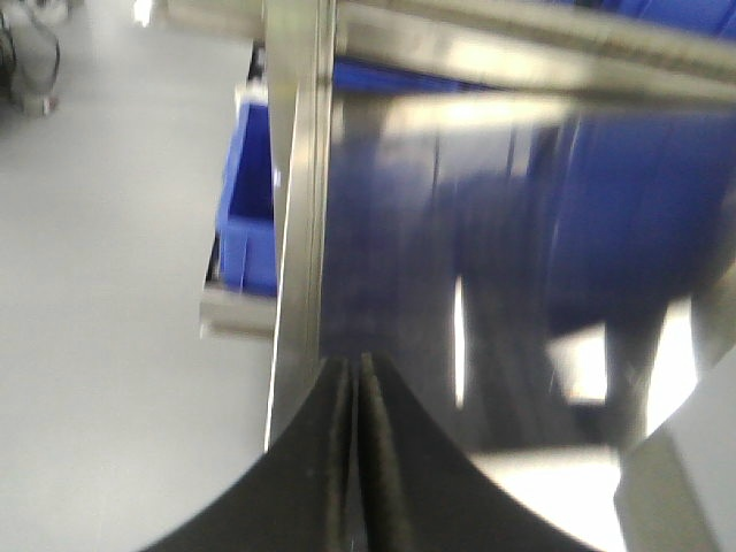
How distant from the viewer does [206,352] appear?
1283 millimetres

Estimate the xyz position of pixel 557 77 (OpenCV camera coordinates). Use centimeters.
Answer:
(21.1, -18.2, 59.4)

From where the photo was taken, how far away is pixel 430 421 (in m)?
0.09

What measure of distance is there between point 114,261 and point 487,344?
1311mm

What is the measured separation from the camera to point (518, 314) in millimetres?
372

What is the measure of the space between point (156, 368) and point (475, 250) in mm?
1015

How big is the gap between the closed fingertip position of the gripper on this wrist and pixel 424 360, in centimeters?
22.5

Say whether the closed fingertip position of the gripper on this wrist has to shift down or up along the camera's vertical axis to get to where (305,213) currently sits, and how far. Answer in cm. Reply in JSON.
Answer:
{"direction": "up", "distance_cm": 5.9}

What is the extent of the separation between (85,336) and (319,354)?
112.9 centimetres

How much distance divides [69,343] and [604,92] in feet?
3.89

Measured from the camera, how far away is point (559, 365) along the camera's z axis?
34.4 centimetres

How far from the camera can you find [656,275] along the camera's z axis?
1.337ft

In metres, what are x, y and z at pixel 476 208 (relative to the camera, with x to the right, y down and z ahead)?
(0.096, -0.034, 0.446)

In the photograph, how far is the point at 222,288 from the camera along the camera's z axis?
3.090 feet

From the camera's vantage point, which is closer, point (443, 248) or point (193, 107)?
point (443, 248)

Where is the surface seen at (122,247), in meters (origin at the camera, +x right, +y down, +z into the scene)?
(-0.608, -0.012, 1.500)

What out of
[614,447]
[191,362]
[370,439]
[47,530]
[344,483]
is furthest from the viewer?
[191,362]

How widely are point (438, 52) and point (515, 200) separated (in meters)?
0.20

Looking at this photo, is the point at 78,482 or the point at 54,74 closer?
the point at 78,482

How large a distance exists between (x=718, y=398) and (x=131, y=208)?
1.57 meters

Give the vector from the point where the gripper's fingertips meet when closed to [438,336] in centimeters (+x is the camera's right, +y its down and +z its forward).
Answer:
(5.2, 2.2, 23.2)

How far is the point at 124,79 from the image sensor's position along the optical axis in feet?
6.81

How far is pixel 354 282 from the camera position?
379 mm

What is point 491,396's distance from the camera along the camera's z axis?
0.33m

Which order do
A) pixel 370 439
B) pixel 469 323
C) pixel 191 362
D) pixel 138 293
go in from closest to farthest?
pixel 370 439 → pixel 469 323 → pixel 191 362 → pixel 138 293

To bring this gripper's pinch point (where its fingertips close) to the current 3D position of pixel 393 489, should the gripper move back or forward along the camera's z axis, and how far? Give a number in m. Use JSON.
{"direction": "back", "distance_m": 0.042}

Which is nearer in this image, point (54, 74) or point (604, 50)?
point (604, 50)
